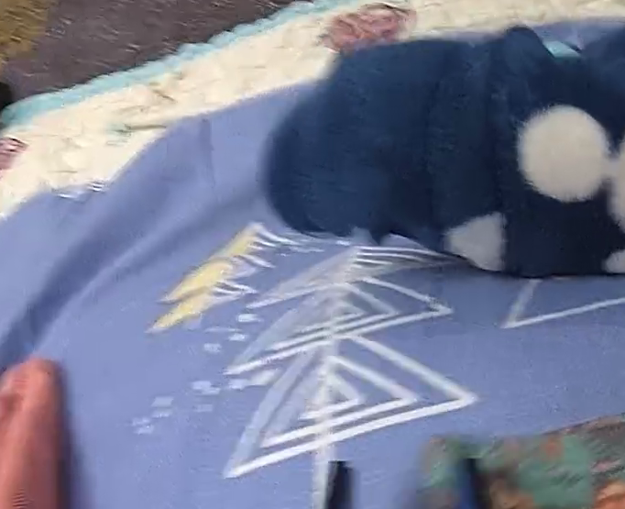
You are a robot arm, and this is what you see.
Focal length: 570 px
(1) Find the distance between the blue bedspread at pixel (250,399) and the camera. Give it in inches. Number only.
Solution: 8.2
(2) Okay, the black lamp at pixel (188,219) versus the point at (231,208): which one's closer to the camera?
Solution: No black lamp in view
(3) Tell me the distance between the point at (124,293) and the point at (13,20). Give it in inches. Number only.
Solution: 31.4
